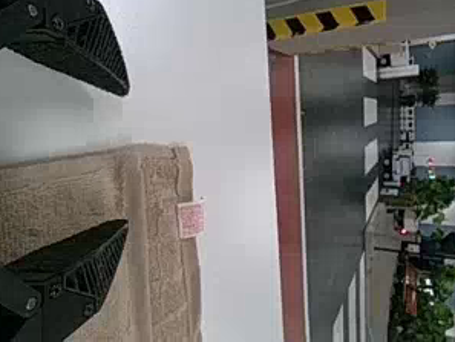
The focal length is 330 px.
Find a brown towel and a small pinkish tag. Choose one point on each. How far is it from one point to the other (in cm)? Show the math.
Brown towel: at (46, 200), depth: about 16.4 cm
Small pinkish tag: at (189, 209), depth: about 25.1 cm
Difference in the image plane: about 5.8 cm
Depth difference = 25.1 - 16.4 = 8.7 cm
Distance = sqrt(difference in the image plane^2 + depth difference^2) = sqrt(5.8^2 + 8.7^2) = 10.5 cm
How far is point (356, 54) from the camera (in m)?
5.47
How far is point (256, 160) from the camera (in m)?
0.38
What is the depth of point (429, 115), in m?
11.17
